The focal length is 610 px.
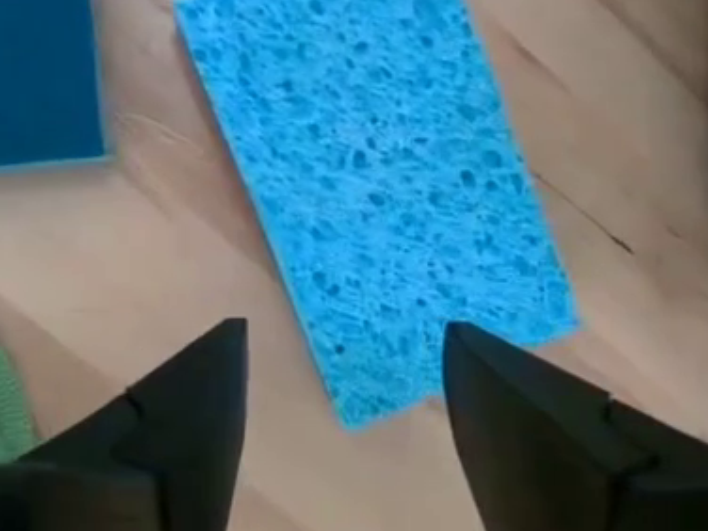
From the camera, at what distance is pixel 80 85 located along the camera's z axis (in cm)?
12.4

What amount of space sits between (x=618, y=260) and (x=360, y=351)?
7.9 centimetres

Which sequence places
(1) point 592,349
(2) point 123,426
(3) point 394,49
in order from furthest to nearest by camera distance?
(1) point 592,349
(3) point 394,49
(2) point 123,426

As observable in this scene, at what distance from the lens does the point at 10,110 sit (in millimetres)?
121

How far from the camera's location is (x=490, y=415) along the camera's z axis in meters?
0.089

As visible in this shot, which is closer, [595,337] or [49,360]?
[49,360]

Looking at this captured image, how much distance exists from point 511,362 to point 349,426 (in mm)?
61

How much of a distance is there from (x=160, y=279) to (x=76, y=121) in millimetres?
42

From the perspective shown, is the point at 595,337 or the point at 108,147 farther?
the point at 595,337

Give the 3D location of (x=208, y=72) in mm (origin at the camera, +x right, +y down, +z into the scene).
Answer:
(-32, -42, 129)

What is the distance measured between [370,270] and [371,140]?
0.029 metres

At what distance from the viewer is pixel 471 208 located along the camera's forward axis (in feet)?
0.468

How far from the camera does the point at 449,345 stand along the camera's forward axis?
0.107 meters

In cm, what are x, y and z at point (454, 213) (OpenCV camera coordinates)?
(2.2, -1.2, 14.2)

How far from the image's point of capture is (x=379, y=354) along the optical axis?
0.141 metres

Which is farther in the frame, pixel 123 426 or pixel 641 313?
pixel 641 313

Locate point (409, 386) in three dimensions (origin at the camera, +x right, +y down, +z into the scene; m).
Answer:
(0.012, 0.027, 0.142)

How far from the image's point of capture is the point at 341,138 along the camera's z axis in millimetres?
136

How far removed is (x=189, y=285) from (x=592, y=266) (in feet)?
0.347

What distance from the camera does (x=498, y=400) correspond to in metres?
0.087

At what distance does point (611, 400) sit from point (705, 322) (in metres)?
0.119

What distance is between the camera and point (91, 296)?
0.465 ft

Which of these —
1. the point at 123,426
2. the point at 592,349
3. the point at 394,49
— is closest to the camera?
the point at 123,426
